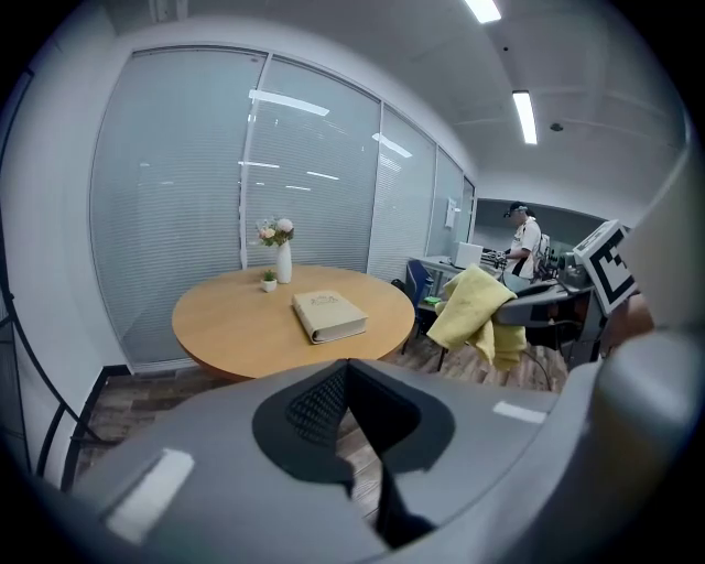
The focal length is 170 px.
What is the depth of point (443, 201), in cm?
219.2
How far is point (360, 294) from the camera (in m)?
0.708
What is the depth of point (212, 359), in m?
0.268
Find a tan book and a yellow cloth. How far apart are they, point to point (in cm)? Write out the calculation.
Tan book: pixel (328, 317), depth ≈ 41.3 cm
Yellow cloth: pixel (474, 292), depth ≈ 17.4 cm
Gap in the image plane ≈ 21.9 cm
Depth gap = 41.3 − 17.4 = 23.9 cm
Straight-line distance = √(gap in the image plane² + depth gap²) = √(21.9² + 23.9²) = 32.4 cm
